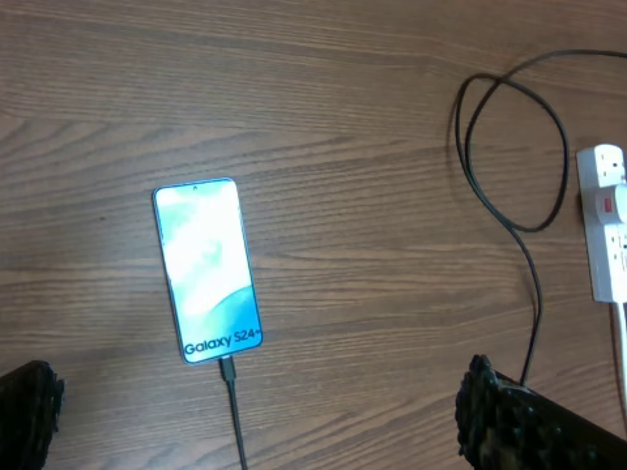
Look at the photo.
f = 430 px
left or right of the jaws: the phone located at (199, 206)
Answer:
Left, that's it.
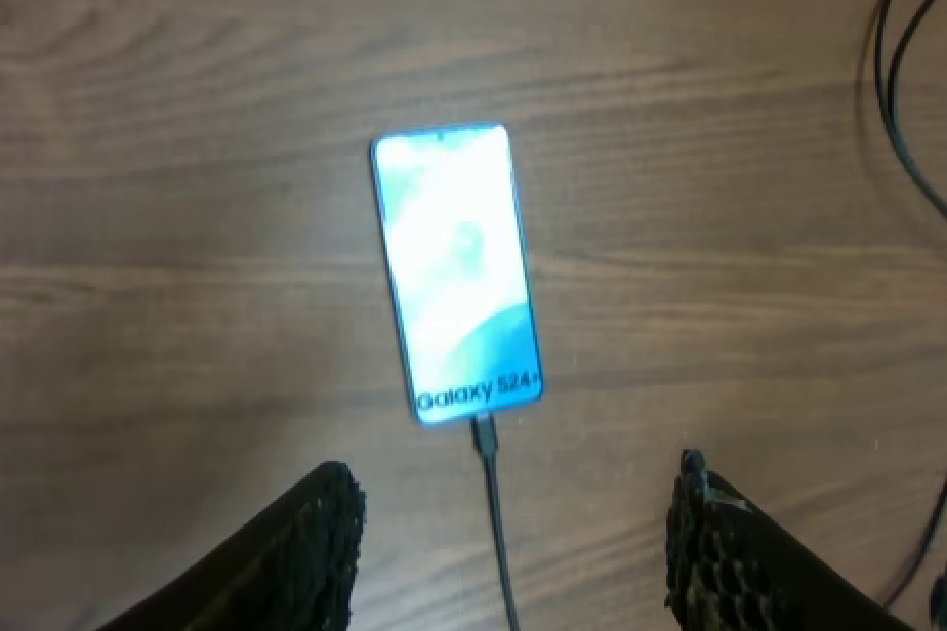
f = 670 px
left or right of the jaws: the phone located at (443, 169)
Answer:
Left, that's it.
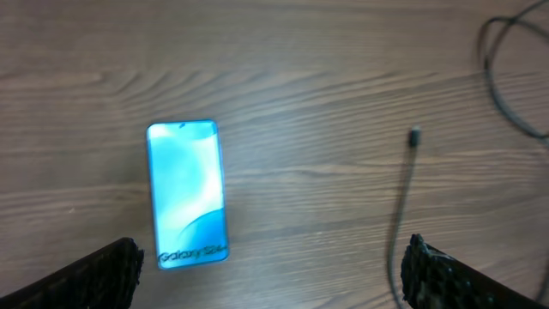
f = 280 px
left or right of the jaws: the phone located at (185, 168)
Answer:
Left, that's it.
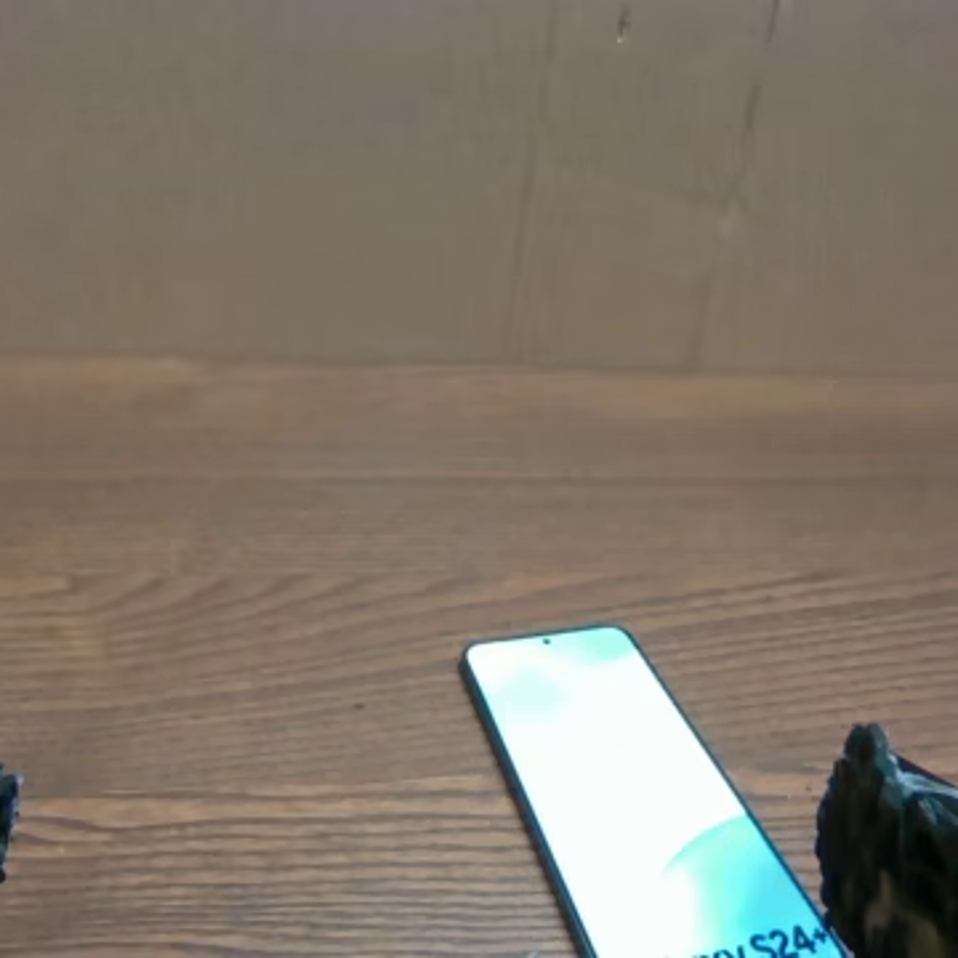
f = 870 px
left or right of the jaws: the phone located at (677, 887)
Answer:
Right, that's it.
